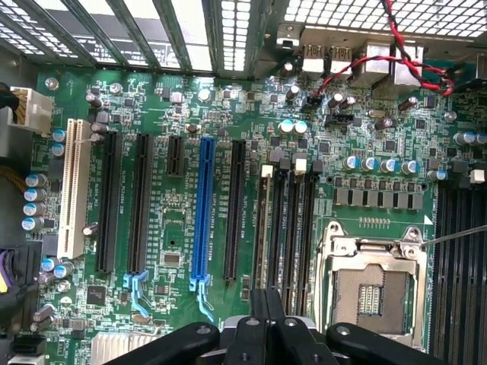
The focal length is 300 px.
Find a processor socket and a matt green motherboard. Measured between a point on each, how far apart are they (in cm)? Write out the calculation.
Processor socket: at (373, 289), depth ≈ 20.3 cm
Matt green motherboard: at (193, 192), depth ≈ 20.1 cm
Offset in the image plane ≈ 13.9 cm
Depth offset = 20.3 - 20.1 = 0.2 cm
Total distance = √(offset in the image plane² + depth offset²) = √(13.9² + 0.2²) = 13.9 cm
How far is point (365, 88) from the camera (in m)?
0.206
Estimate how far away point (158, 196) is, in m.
0.200
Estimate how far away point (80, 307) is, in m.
0.196
